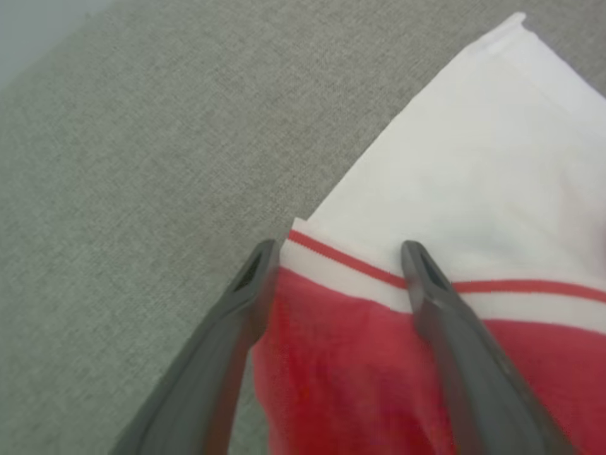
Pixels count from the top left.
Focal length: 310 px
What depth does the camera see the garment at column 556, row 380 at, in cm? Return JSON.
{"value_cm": 8.1}

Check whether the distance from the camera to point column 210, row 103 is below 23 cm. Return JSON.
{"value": true}

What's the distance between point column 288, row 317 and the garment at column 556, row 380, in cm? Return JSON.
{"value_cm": 8.6}

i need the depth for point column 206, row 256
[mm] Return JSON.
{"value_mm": 112}

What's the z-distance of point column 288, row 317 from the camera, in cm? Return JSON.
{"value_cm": 10.2}

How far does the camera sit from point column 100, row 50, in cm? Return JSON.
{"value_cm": 16.0}

